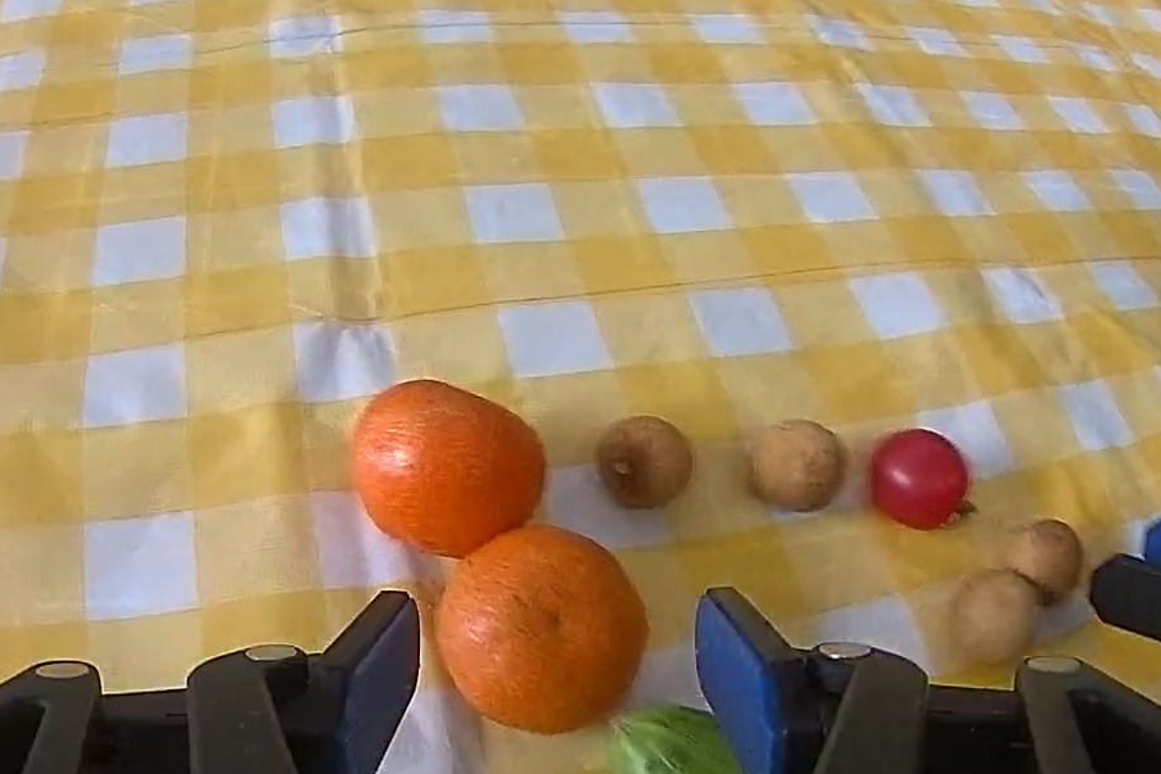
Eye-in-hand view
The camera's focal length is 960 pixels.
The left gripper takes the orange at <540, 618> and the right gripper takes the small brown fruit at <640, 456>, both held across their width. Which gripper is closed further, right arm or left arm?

right arm

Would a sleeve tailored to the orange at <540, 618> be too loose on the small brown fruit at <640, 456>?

yes

